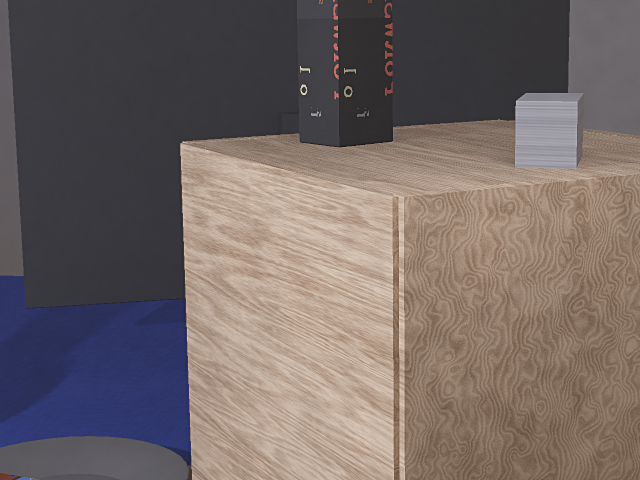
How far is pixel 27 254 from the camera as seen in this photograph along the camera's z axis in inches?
51.91

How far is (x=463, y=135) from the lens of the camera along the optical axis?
35.76 inches

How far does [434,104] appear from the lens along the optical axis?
1.381 meters

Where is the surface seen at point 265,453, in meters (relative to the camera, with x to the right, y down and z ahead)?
(-0.034, 0.132, 0.810)

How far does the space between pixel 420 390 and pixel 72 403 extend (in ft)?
2.360

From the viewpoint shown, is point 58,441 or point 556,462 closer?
point 556,462

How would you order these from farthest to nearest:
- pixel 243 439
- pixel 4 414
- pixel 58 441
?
pixel 4 414 → pixel 58 441 → pixel 243 439

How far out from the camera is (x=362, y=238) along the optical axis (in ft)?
2.200

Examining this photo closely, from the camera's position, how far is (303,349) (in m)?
0.746

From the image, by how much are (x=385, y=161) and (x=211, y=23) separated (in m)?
0.587

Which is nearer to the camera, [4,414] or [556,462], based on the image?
[556,462]

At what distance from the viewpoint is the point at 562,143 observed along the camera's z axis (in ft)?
2.393

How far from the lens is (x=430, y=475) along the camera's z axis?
67.0 cm

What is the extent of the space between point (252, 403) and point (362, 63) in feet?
0.756

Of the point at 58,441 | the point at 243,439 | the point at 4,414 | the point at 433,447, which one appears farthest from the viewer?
the point at 4,414

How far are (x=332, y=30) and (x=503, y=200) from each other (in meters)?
0.225

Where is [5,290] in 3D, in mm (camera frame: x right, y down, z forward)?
(-438, 70, 1818)

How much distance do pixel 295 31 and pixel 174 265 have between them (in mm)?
271

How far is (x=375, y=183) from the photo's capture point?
68.6 cm

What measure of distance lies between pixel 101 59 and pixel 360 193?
0.693 metres

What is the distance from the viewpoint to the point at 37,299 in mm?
1329

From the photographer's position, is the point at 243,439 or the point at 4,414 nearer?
the point at 243,439

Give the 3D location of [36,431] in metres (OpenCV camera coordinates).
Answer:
(-0.266, 0.180, 1.225)
